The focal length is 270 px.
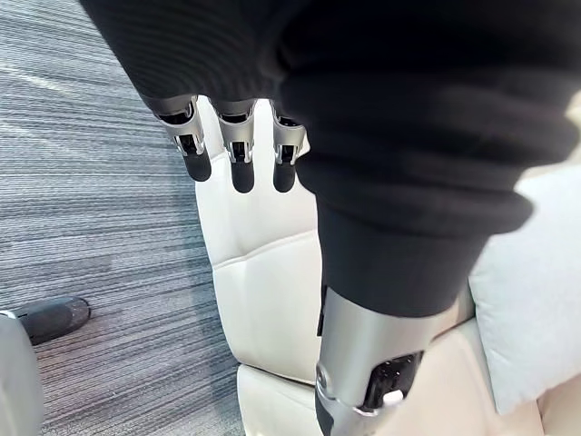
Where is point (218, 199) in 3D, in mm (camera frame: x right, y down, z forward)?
(-171, -58, 590)

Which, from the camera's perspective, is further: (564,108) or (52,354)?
(52,354)

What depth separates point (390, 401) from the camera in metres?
0.068

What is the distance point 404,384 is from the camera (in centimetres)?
6.7

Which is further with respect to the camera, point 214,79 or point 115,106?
point 115,106

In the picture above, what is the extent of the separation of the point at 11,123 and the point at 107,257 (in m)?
0.302

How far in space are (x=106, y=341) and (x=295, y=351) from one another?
380 millimetres

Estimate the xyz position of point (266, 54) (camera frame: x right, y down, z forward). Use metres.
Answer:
(-0.007, -0.037, 0.059)

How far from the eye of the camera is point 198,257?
0.624 meters

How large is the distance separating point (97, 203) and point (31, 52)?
32.9cm

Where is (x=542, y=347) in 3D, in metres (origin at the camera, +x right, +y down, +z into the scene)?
(0.409, 0.202, 0.458)

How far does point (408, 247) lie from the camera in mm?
50

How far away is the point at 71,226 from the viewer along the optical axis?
527 millimetres

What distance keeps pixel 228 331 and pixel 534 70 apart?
626 mm

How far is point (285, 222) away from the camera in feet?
1.293

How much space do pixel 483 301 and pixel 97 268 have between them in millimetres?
700

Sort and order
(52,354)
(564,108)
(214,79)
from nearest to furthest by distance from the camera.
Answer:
(564,108) < (214,79) < (52,354)

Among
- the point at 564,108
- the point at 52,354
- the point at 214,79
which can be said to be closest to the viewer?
the point at 564,108

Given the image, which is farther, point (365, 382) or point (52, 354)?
point (52, 354)

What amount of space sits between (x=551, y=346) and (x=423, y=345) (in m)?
0.569

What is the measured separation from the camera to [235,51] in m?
0.063

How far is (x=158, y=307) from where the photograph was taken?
571mm

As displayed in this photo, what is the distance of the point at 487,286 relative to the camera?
46.1 centimetres
